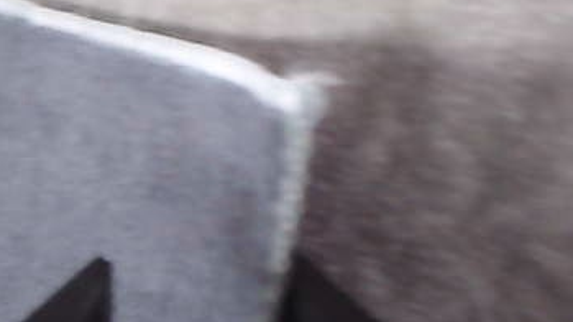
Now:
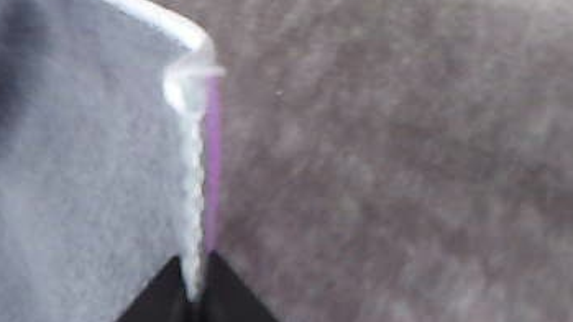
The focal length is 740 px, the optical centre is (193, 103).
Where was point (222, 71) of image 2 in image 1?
moved
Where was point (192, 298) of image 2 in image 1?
on the gripper
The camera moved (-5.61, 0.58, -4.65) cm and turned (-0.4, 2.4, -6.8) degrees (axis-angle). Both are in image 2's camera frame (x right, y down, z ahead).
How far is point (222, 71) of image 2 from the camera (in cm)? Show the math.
Match in image 1: it moved, so can't triangulate
Depth: about 24.6 cm
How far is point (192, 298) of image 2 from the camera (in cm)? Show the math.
Match in image 1: it moves with the camera, so can't triangulate
Depth: about 10.8 cm
